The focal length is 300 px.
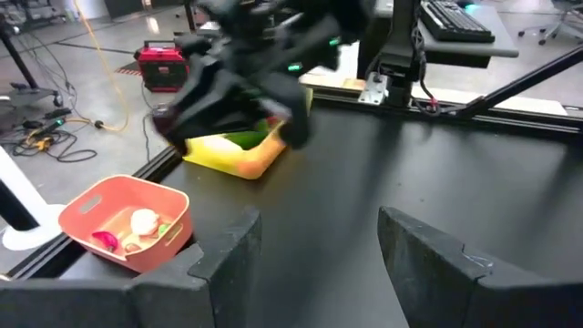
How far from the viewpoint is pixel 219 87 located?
0.850 ft

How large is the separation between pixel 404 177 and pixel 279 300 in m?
0.29

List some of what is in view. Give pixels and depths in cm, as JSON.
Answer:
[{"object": "small orange plastic basket", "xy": [127, 223], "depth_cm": 42.8}]

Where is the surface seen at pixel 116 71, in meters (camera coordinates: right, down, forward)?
(-2.009, -1.075, 3.301)

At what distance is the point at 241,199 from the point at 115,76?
11.333ft

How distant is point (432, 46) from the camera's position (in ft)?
2.78

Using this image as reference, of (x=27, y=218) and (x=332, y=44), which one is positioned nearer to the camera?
(x=332, y=44)

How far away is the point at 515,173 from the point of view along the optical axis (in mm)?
488

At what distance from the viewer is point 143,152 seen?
2.06 metres

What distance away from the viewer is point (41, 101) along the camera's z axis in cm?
275.2

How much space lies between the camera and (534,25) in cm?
360.4

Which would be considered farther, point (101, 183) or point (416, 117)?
point (416, 117)

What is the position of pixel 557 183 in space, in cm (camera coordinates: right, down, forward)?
(41.9, 2.7, 46.5)

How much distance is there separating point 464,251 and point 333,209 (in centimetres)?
37.7

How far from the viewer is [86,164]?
1978 mm

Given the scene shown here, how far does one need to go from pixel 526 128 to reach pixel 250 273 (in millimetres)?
686

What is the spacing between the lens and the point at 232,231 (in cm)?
8.2

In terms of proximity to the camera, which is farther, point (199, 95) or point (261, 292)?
point (261, 292)
